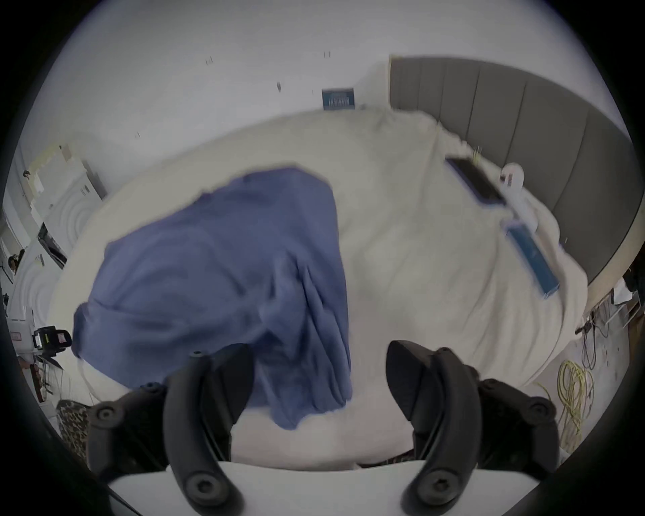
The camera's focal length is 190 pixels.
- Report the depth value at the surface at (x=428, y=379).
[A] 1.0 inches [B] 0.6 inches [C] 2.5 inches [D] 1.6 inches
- [C]
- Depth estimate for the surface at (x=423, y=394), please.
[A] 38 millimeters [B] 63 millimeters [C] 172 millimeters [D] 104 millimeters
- [B]
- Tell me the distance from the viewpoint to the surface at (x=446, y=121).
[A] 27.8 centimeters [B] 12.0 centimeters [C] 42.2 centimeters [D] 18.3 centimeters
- [C]
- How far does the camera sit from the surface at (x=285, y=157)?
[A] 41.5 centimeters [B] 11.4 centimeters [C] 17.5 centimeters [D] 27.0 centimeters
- [A]
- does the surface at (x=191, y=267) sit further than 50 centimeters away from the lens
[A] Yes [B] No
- [B]
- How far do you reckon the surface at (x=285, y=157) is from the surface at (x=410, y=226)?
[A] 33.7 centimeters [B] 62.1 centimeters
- [A]
